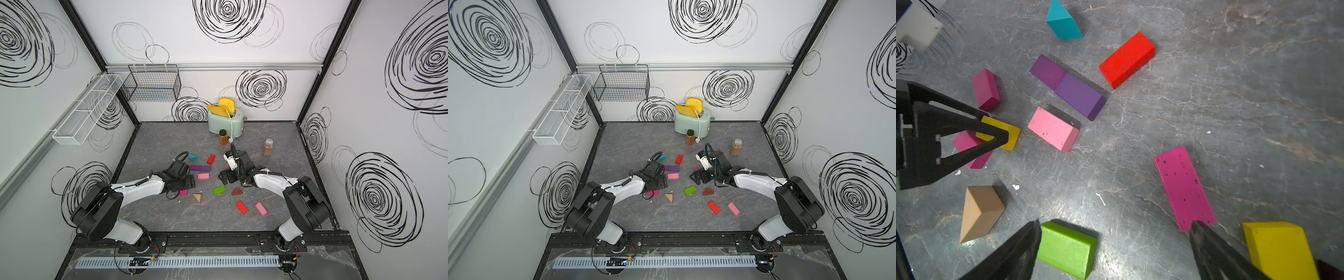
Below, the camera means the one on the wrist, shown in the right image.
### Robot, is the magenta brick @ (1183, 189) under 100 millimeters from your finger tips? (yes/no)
yes

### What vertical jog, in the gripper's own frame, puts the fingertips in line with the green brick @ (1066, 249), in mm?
down by 68 millimeters

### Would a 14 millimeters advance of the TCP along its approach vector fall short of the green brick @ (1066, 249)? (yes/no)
yes

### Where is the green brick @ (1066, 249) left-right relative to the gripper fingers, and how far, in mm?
left by 48 millimeters

